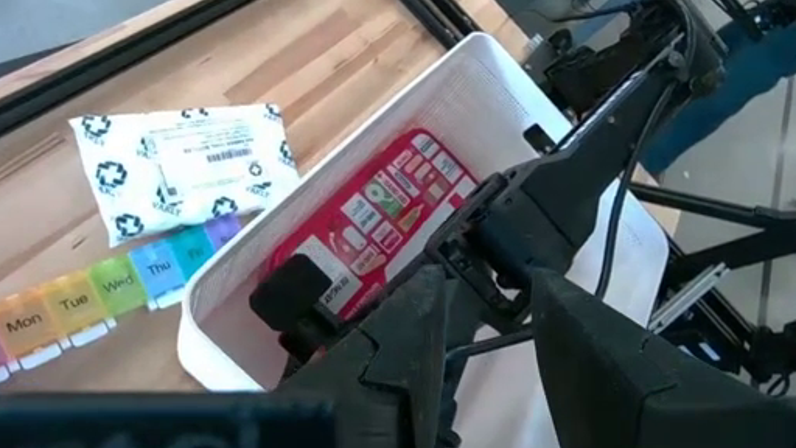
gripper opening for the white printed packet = 4in
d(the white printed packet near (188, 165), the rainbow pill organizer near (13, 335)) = 7in
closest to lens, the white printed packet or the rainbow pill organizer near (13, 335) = the rainbow pill organizer
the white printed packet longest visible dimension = 7in
